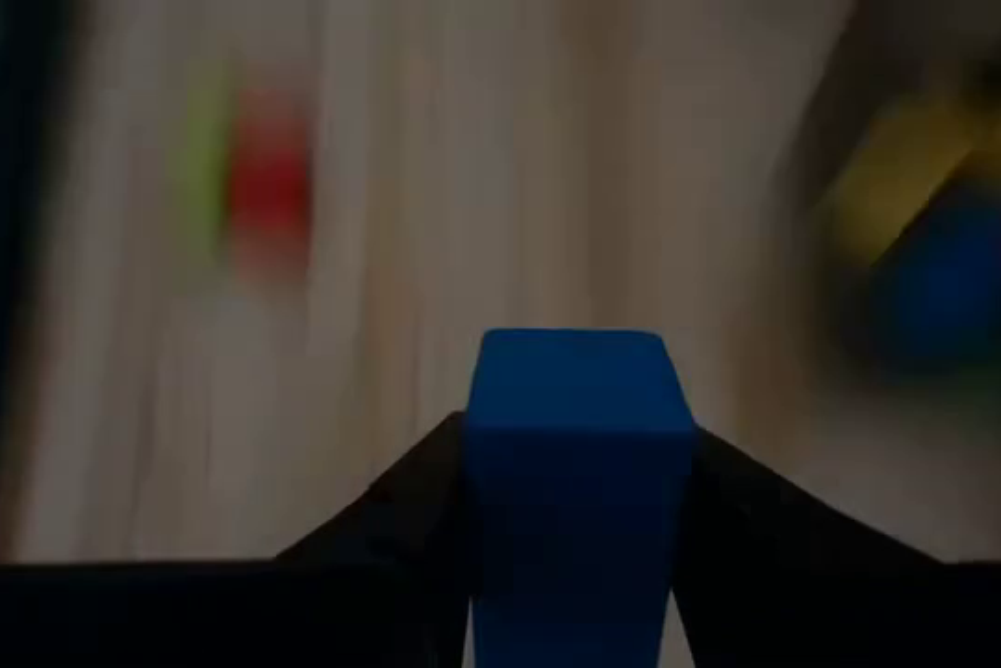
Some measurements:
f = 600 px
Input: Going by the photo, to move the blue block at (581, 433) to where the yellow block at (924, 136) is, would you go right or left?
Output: right
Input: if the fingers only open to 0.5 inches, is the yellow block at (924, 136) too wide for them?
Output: Yes
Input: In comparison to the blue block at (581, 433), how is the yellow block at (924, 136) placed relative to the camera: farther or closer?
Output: farther
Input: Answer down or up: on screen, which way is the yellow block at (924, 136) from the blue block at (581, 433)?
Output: up
